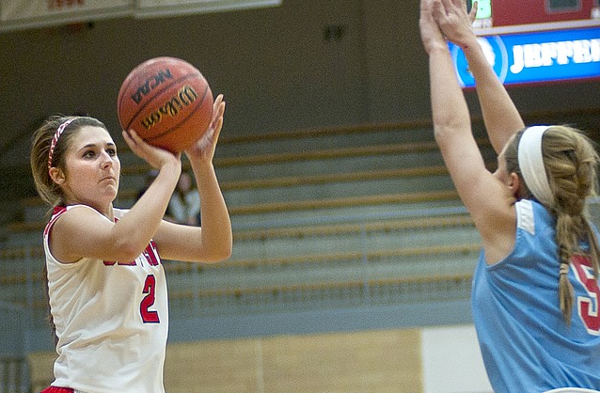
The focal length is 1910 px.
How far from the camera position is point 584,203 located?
441cm

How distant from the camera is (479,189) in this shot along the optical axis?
4.25m

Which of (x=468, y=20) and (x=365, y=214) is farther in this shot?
(x=365, y=214)

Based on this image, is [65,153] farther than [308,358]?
No

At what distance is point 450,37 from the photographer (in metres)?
4.77

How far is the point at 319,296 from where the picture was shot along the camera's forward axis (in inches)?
754

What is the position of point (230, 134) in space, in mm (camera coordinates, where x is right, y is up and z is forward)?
(-910, 811, 25128)

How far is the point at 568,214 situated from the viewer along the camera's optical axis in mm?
4346

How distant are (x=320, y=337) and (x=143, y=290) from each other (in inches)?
540

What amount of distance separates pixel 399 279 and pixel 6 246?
4.84 m

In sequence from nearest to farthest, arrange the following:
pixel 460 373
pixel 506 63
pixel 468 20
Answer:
pixel 468 20 → pixel 506 63 → pixel 460 373

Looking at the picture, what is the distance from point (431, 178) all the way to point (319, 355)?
376 cm

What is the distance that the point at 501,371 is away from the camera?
4267mm

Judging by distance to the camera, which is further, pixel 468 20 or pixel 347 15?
pixel 347 15

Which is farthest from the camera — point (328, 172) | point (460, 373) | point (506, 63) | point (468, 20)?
point (328, 172)

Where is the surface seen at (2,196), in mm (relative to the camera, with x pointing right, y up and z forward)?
(-3775, 6, 24249)

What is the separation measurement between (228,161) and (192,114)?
17205mm

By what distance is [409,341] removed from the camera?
18.4 meters

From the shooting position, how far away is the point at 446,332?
18356 millimetres

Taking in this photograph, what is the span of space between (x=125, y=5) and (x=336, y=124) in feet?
27.2

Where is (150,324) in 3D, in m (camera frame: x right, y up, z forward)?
(-0.39, -0.34, 5.02)

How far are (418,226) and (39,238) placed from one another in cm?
455

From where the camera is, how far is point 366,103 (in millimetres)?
24936
